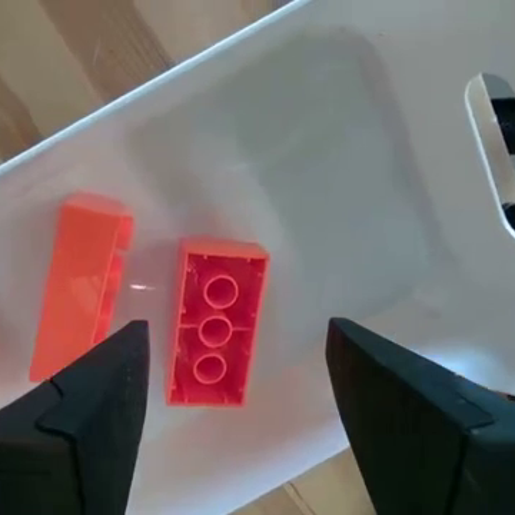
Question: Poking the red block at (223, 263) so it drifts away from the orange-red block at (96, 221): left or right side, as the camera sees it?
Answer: left

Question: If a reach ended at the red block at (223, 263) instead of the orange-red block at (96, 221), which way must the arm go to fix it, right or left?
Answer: left

